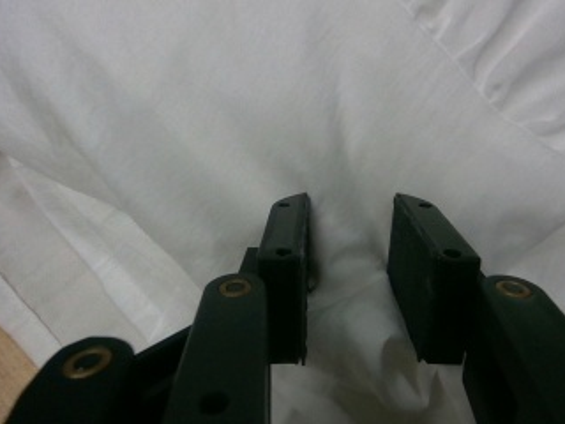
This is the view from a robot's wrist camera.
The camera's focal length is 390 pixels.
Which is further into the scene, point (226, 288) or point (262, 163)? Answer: Point (262, 163) is deeper.
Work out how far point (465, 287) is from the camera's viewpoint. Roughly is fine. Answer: Looks like 7 centimetres.
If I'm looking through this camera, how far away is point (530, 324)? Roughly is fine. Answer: The depth is 6 centimetres.
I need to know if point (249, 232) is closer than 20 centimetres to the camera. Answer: yes
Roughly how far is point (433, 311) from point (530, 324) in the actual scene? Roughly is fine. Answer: I get 2 centimetres.
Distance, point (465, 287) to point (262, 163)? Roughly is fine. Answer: I get 8 centimetres.
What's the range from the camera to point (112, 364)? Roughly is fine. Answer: That's 6 centimetres.
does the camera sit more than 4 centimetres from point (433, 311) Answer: yes
